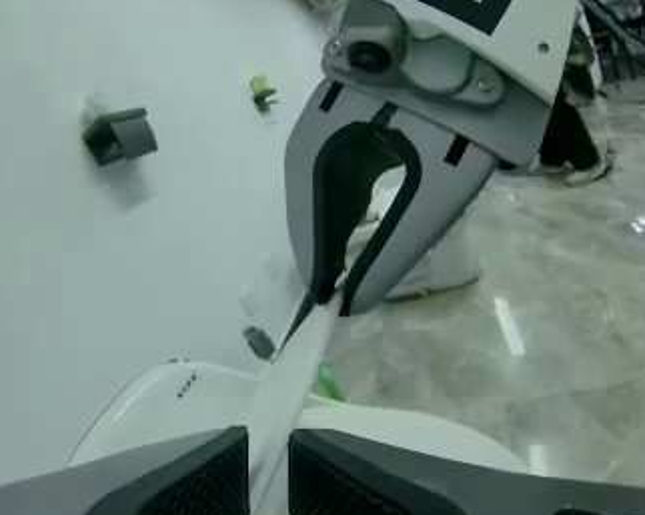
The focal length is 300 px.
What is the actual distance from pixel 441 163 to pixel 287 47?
2.862 meters

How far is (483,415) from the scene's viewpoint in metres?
0.736

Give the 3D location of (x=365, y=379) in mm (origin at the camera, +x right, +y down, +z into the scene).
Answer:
(158, 418, 1009)

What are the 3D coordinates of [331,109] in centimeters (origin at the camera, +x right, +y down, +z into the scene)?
(0.6, -7.5, 14.7)

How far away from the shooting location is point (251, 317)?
1.096 m

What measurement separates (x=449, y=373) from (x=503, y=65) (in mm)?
972

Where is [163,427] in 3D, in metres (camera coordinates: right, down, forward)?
(-0.221, 0.246, 0.354)

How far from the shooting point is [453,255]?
4.009ft

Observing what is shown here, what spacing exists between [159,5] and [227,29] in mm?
567

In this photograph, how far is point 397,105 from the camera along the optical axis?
132 mm

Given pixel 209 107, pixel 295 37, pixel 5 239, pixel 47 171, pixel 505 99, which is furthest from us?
pixel 295 37

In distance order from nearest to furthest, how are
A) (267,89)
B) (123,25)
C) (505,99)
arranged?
(505,99)
(123,25)
(267,89)

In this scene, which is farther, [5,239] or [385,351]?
[385,351]

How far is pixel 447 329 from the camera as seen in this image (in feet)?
3.514

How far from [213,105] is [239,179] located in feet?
1.167

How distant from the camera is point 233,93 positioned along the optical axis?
53.90 inches

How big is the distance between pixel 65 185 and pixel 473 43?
31.78 inches

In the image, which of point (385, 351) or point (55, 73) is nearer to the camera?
point (55, 73)

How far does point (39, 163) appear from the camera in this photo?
0.499 m

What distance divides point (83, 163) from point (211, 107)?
2.329 ft

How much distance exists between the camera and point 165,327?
0.734 metres

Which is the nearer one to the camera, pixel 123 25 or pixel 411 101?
pixel 411 101

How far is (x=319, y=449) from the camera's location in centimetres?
8.9
